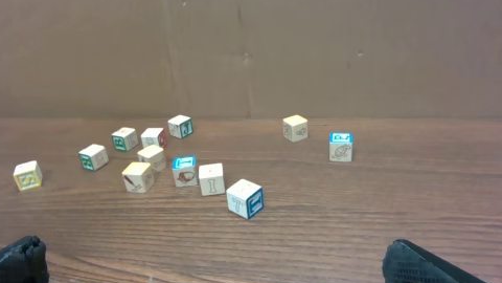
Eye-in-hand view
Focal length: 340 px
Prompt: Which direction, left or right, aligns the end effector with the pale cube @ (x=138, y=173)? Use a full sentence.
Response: Relative to my fingers, the pale cube @ (x=138, y=173) is on my left.

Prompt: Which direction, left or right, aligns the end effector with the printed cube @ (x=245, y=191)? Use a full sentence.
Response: Relative to my fingers, the printed cube @ (x=245, y=191) is on my right.

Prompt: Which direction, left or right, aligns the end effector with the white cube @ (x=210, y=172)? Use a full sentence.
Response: Relative to my fingers, the white cube @ (x=210, y=172) is on my left.

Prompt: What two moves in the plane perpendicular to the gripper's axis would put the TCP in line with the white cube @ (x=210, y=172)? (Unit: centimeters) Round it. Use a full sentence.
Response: The gripper should go 2 cm to the left and 16 cm down.

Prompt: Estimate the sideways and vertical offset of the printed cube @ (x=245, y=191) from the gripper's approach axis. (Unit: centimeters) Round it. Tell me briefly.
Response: Shift 2 cm to the right and 15 cm down.

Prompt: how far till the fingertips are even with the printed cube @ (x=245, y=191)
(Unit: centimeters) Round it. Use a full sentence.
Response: The printed cube @ (x=245, y=191) lies ahead of the gripper tips, along the gripper axis, by 25 cm.

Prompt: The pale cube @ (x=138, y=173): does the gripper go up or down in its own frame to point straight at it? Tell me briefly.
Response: The gripper should go down.

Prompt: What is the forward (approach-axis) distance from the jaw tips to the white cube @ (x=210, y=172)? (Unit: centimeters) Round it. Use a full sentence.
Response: The remaining forward travel before the fingers are even with the white cube @ (x=210, y=172) is 30 cm.

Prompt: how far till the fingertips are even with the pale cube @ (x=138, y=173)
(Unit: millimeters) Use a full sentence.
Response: The remaining forward travel before the fingers are even with the pale cube @ (x=138, y=173) is 319 mm.

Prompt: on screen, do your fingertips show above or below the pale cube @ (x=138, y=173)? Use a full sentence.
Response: In the image, the fingertips are below the pale cube @ (x=138, y=173).

